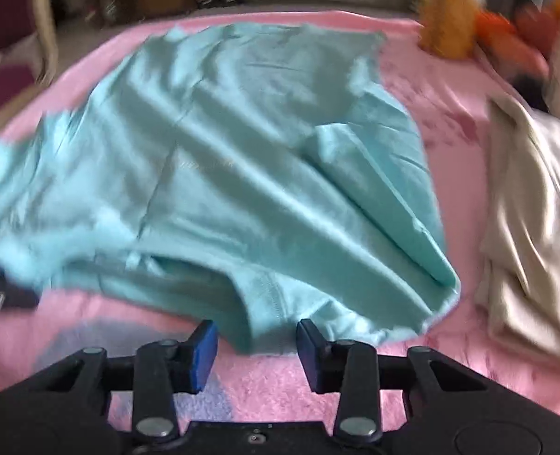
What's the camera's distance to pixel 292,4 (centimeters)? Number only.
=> 196.6
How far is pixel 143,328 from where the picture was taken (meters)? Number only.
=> 0.174
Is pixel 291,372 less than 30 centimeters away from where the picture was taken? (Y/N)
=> Y
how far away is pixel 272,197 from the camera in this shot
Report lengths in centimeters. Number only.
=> 23.1
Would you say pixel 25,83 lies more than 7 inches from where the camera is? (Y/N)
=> Y
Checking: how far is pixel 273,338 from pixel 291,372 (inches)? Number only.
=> 0.9
